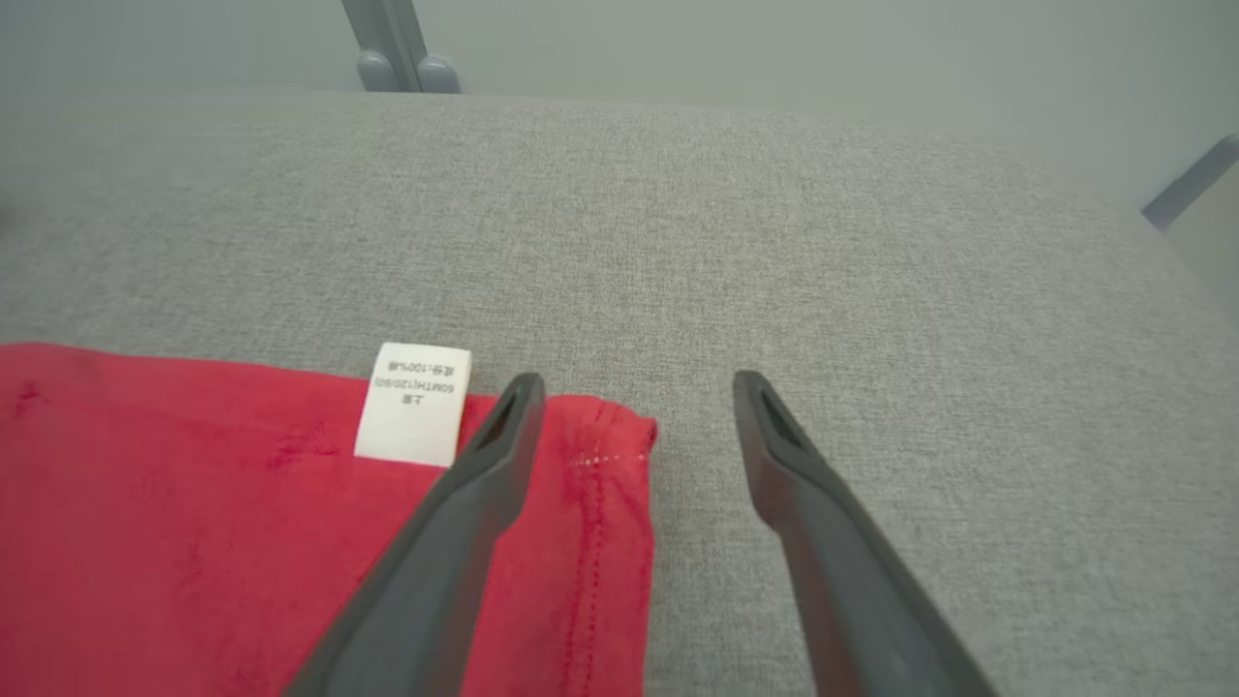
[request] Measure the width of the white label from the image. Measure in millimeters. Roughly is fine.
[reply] Side to side, the width of the white label is about 27 mm.
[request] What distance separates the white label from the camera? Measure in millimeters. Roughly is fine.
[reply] The white label sits 131 mm from the camera.
